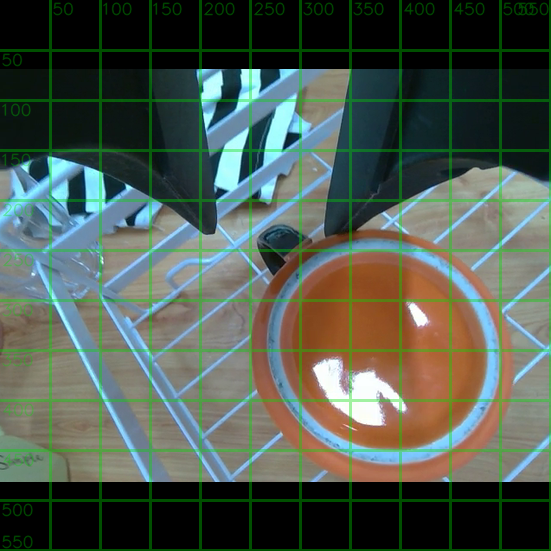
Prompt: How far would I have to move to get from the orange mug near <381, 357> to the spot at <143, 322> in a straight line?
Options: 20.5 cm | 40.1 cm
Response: 20.5 cm

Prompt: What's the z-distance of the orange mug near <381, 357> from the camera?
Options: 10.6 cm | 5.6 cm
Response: 10.6 cm

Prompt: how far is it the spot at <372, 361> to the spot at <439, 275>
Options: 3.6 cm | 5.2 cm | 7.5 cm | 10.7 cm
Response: 3.6 cm

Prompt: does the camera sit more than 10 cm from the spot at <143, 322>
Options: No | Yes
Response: Yes

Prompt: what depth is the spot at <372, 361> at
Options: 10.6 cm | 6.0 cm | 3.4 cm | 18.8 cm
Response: 10.6 cm

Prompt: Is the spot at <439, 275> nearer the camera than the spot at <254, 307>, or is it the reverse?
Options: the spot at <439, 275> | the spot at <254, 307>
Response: the spot at <439, 275>

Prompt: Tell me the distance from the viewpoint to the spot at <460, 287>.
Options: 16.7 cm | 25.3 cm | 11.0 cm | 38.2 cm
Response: 11.0 cm

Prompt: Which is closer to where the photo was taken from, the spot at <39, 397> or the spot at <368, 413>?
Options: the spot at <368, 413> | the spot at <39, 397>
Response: the spot at <368, 413>

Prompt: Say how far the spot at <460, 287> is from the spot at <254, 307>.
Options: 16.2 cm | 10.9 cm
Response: 16.2 cm

